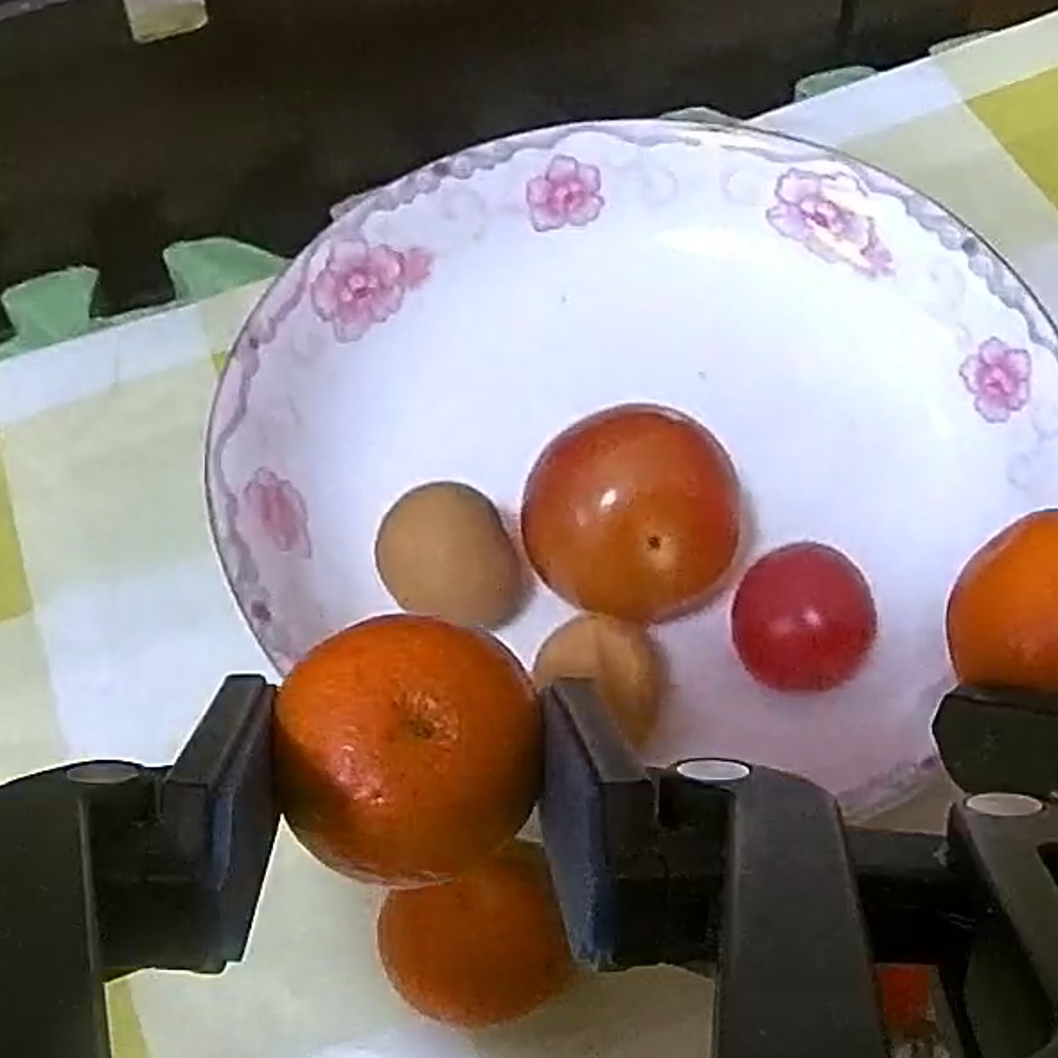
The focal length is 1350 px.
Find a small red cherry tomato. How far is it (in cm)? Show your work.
Location: (805, 615)
Opposite edges: (803, 543), (803, 692)
Size in pixels = 692 - 543 = 149 px
True size ≈ 2.8 cm
Depth = focal length · true size / size in pixels = 1350 · 2.8 / 149 = 25.4 cm
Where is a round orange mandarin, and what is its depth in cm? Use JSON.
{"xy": [410, 749], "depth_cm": 14.0}
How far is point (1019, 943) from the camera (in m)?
0.075
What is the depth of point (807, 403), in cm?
29.8
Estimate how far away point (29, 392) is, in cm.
32.8
